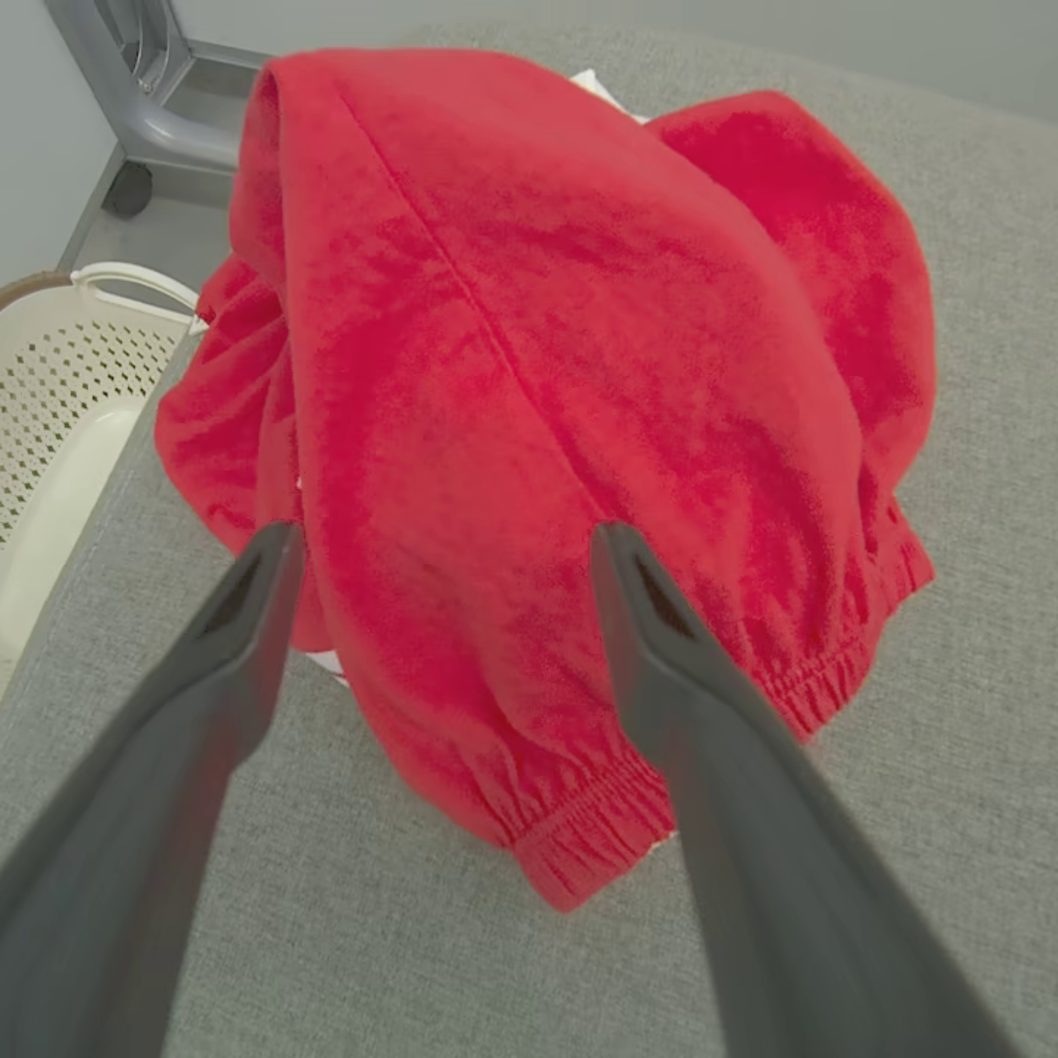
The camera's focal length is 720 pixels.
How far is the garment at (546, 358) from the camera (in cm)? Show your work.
Actual span ~ 16.8 cm
Edge pixels: (320, 53), (818, 725)
Apparent span = sqrt((818 - 320)**2 + (725 - 53)**2) = 836 px
Distance from the camera = focal length * actual span / apparent span = 720 * 16.8 / 836 = 14.5 cm
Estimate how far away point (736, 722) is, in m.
0.07
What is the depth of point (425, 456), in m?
0.15
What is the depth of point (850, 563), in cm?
14.3
